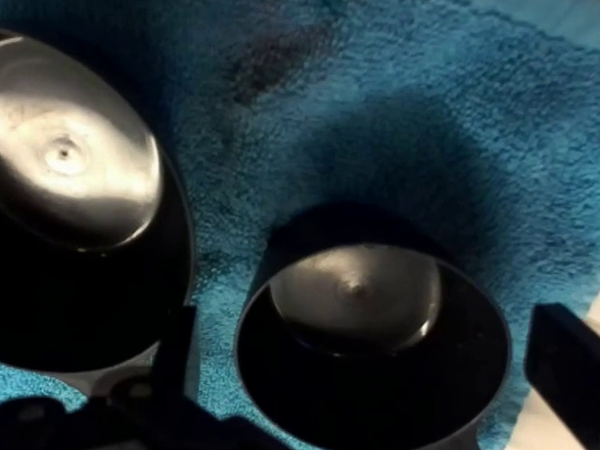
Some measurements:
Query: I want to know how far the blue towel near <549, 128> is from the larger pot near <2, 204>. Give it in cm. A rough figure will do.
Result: 17 centimeters.
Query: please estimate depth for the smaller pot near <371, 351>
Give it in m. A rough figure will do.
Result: 0.23 meters.
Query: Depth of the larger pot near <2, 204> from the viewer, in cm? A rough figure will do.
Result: 19 centimeters.
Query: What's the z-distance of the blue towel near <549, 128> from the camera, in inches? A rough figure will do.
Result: 8 inches.
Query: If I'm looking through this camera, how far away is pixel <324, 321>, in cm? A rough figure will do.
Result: 22 centimeters.
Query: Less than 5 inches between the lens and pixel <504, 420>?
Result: No.
